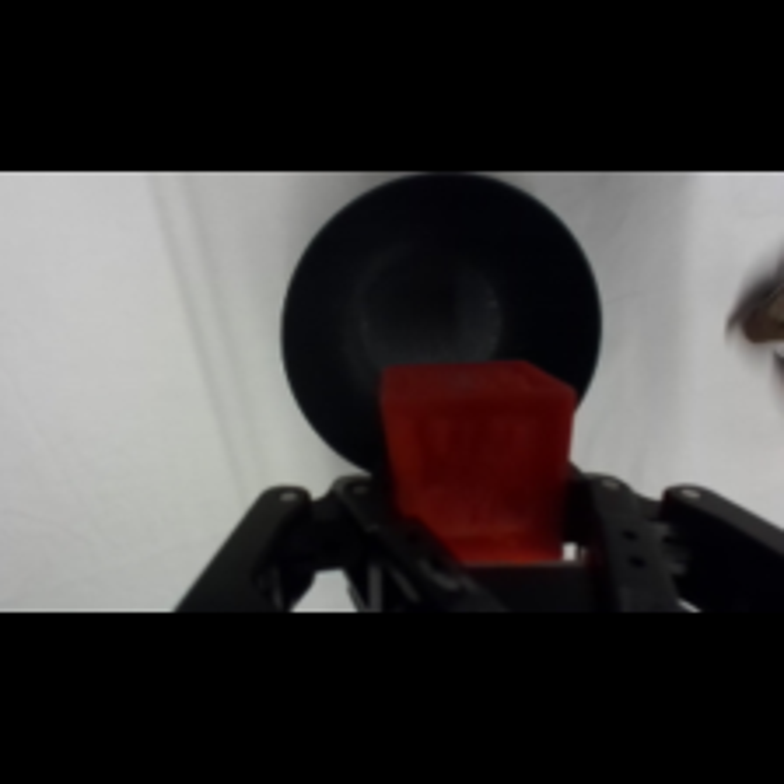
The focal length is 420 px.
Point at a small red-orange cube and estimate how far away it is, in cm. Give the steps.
Pixel: (477, 460)
Endpoints: (390, 463), (568, 463)
Size in the image = 568 - 390 = 178 px
True size ≈ 5.3 cm
Distance from the camera = focal length · true size / size in the image = 420 · 5.3 / 178 = 12.5 cm
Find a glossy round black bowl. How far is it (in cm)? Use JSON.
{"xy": [442, 316], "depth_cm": 28.2}
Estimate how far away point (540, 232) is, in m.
0.22
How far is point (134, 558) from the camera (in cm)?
36.0
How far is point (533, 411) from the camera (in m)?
0.12
